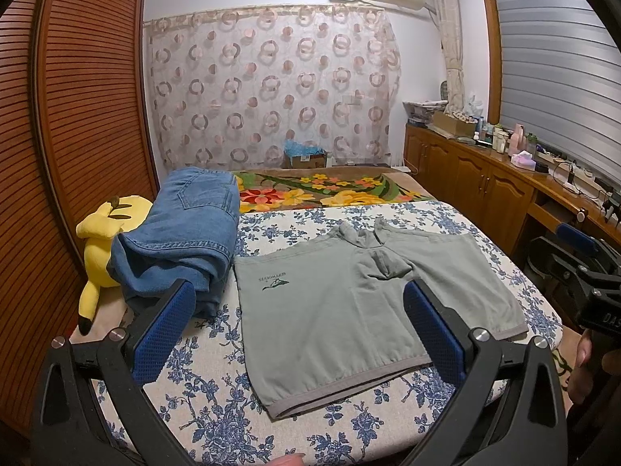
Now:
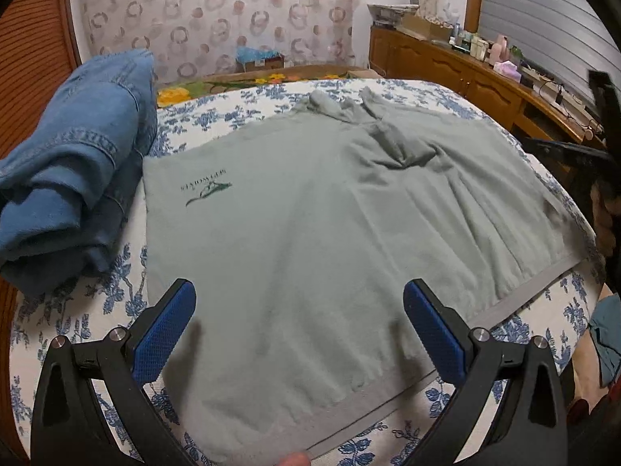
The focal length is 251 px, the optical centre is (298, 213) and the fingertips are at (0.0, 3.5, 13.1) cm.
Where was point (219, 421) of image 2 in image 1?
[271, 387]
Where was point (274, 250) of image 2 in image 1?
[308, 317]
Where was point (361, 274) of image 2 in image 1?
[349, 333]
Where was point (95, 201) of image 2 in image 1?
[218, 280]
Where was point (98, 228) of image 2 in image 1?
[214, 294]
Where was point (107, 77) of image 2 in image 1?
[216, 202]
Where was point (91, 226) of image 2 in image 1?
[211, 292]
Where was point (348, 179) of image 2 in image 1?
[352, 286]
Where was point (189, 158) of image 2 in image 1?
[263, 262]
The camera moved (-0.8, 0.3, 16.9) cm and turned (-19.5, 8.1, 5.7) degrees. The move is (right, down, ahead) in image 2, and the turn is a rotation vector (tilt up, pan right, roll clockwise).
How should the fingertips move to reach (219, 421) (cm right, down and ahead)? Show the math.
In image 1: (271, 387)
Lens distortion: large, but it has little effect on this depth
Without the rotation = (271, 387) rotated by (19.5, -8.1, -5.7) degrees = (252, 286)
Parallax in y = 286 - 421 = -135 px
Pixels from centre = 286 - 213 = 73 px
Depth = (focal length * move down - pixels from centre * move ahead) / parallax = (251 * 0.3 - 73 * 16.9) / (-135) = (75.3 - 1233.7) / (-135) = -1158.4 / (-135) = 8.6 cm
Right of the camera ≈ -3.8 cm
Down from the camera ≈ 10.2 cm
From the fingertips = (right, down, depth) - fingertips = (-3.8, 10.2, 8.6) - (0.0, 3.5, 13.1) = (-3.8, 6.7, -4.5) cm
Would the fingertips close on that exact spot? no
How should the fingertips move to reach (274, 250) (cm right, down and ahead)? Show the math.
In image 1: (308, 317)
Lens distortion: too large to triangulate
Depth ≈ 15.0 cm
Right of the camera = (x - centre x) * depth / focal length = (274 - 298) * 15.0 / 251 = -1.4 cm
Down from the camera = (y - centre y) * depth / focal length = (250 - 213) * 15.0 / 251 = 2.2 cm
From the fingertips = (right, down, depth) - fingertips = (-1.4, 2.2, 15.0) - (0.0, 3.5, 13.1) = (-1.4, -1.3, 1.9) cm
Would the fingertips close on that exact spot? no
